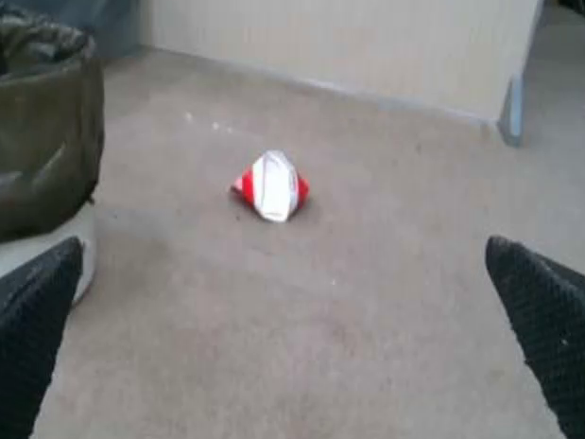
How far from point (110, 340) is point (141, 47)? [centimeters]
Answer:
About 124.8 centimeters.
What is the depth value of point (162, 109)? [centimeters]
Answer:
Looks like 121.0 centimeters.
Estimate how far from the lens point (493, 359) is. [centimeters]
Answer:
The camera is 63.1 centimeters from point (493, 359).
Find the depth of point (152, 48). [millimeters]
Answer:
1619 millimeters, roughly.
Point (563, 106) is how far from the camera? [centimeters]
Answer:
169.1 centimeters, roughly.
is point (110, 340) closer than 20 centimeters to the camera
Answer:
no
